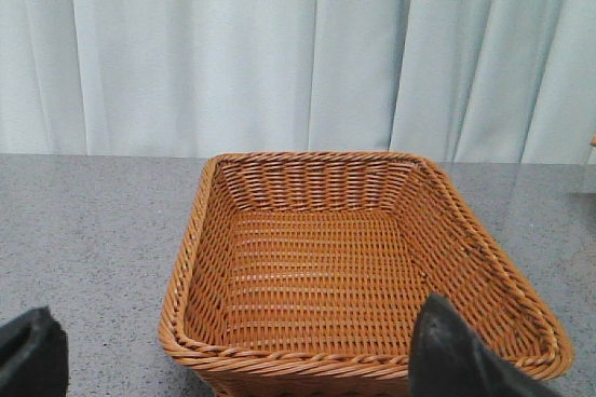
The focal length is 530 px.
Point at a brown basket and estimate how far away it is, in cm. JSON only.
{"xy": [313, 254], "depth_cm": 50.8}
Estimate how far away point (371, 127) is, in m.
0.739
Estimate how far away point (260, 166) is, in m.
0.579
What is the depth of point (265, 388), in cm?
31.9
